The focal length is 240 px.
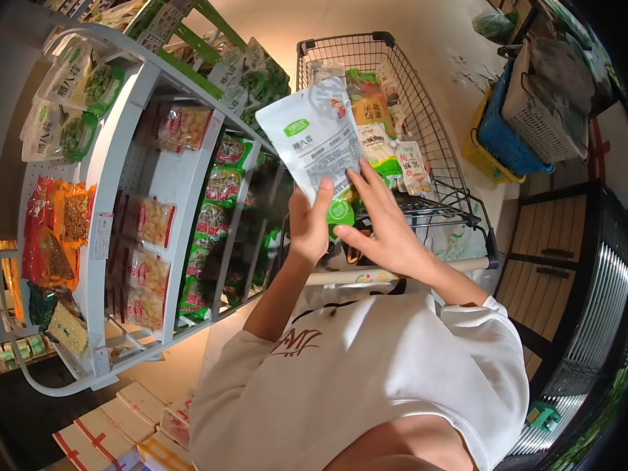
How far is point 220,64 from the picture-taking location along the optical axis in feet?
1.859

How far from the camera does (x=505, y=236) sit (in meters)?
1.208

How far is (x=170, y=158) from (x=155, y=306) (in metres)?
0.480

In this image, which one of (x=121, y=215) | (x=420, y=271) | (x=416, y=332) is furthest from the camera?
(x=121, y=215)

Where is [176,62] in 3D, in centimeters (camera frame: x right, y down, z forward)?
(-33.6, -45.5, 42.4)

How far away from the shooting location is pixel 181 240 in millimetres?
617

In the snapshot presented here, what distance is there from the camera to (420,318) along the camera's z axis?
278mm

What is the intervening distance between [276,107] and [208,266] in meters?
0.763

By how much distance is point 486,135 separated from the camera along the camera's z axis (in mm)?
925

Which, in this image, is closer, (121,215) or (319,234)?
(319,234)

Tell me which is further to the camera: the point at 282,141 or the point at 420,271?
the point at 420,271

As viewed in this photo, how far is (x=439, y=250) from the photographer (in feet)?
4.166

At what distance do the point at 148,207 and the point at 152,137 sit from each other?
0.700 ft

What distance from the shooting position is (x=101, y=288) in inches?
13.86

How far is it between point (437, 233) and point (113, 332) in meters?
1.645

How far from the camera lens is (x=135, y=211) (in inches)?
23.20

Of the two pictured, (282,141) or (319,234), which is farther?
(319,234)

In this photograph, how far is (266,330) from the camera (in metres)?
0.363

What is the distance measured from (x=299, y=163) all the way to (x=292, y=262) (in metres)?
0.128

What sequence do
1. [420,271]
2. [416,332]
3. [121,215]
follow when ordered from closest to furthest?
[416,332] < [420,271] < [121,215]

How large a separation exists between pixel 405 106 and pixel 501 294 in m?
1.245

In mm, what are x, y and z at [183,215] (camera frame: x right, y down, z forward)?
(-366, -59, 608)

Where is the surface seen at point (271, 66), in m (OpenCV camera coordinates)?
(-0.142, -0.647, 0.746)
